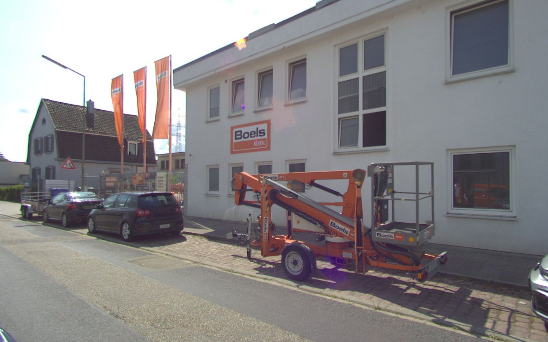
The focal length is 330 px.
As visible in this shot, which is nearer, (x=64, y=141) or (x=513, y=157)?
(x=513, y=157)

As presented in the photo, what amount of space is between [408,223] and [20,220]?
1492 centimetres

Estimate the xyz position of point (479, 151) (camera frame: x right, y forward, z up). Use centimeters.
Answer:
(428, 692, 39)

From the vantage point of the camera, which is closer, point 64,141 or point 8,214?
point 8,214

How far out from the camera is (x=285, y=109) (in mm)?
10346

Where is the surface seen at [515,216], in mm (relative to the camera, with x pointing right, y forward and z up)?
(4633, 6401, -843)

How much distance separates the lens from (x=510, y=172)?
658 cm

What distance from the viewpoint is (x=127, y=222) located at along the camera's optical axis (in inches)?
365

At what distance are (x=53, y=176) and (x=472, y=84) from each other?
3580 cm

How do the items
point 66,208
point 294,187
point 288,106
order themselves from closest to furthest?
point 294,187
point 288,106
point 66,208

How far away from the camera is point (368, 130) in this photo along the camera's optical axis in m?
11.6

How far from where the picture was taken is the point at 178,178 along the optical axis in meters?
14.5

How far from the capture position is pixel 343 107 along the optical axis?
29.6 feet

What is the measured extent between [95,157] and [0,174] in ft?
43.8

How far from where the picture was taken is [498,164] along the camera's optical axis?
6.72 m

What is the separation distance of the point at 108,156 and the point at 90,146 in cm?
198

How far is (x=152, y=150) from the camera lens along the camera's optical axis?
129 ft

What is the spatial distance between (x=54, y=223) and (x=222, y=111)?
8.00m

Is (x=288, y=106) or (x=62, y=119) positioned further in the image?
(x=62, y=119)

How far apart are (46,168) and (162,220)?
3088cm

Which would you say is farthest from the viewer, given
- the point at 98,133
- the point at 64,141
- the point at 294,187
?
the point at 98,133

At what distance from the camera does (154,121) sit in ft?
54.5

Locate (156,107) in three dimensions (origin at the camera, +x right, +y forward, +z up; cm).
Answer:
(-597, 1667, 313)
